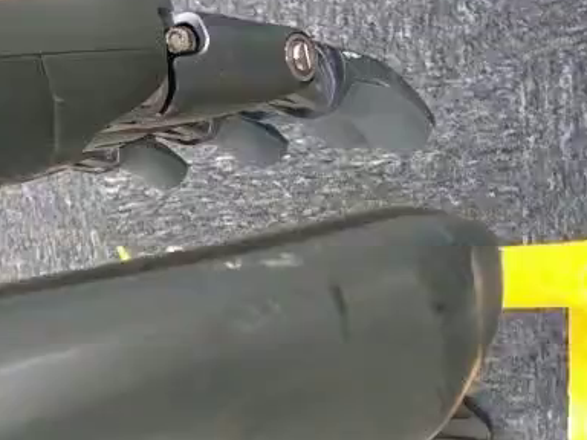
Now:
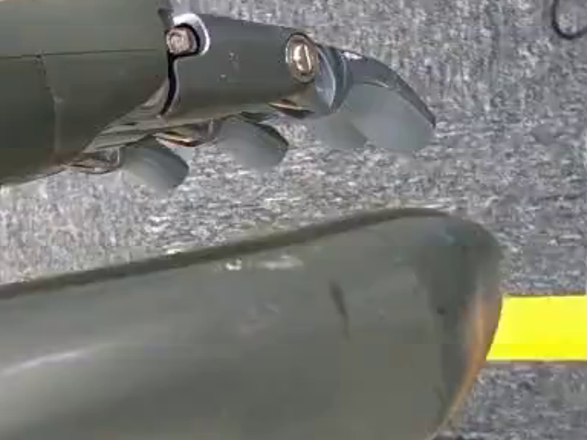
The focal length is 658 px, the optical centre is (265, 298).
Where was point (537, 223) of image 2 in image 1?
[476, 177]
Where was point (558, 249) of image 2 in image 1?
[497, 201]
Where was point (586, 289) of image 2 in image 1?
[522, 240]
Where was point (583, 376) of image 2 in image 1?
[520, 323]
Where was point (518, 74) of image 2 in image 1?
[458, 30]
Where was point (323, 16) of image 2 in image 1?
out of view
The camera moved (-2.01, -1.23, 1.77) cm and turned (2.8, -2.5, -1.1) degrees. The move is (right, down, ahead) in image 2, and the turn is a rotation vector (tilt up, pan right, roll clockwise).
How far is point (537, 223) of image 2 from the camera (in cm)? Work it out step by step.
Same point in image 1: (476, 177)
Lens distortion: small
Corrected for the turn = (476, 177) rotated by (-2.8, 2.5, 1.1) degrees = (508, 213)
Disparity in x = 508 - 537 = -29 px
Pixels from centre = 508 - 265 = 243 px
Depth = (focal length * move right - pixels from centre * move ahead) / disparity = (658 * (-2.01) - 243 * 1.77) / (-29) = (-1322.58 - 430.11) / (-29) = -1752.69 / (-29) = 60.4 cm
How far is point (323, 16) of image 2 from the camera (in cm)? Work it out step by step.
Same point in image 1: out of view, so can't triangulate
Depth by eye ~ 66.1 cm
